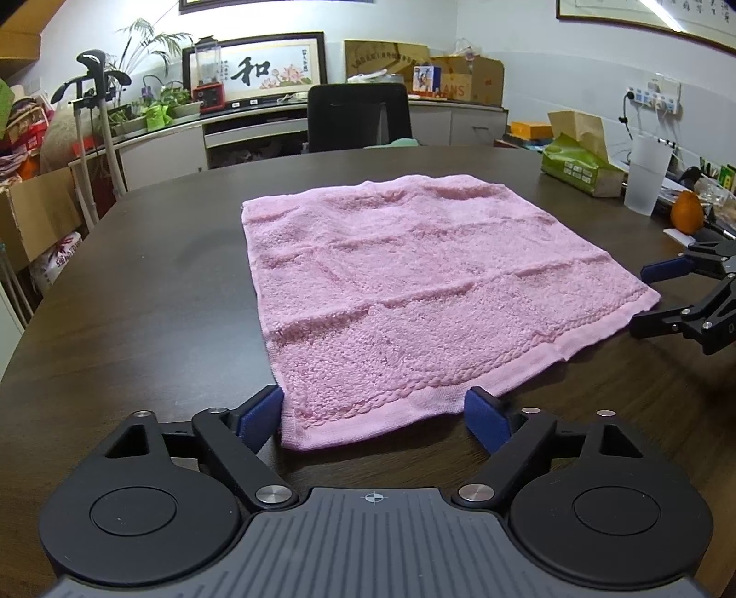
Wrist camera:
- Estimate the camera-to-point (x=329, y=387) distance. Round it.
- around 16 cm
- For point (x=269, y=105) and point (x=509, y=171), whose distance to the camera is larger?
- point (x=269, y=105)
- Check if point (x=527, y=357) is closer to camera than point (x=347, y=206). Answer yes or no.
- yes
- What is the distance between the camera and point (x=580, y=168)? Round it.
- around 48 cm
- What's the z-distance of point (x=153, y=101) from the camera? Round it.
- around 113 cm
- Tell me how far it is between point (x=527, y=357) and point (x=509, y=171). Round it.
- around 48 cm
